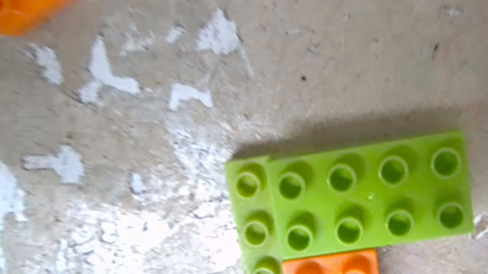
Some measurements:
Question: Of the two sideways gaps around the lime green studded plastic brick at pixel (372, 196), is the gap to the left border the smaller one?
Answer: no

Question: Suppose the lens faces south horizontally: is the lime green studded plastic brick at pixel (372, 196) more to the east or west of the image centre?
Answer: west

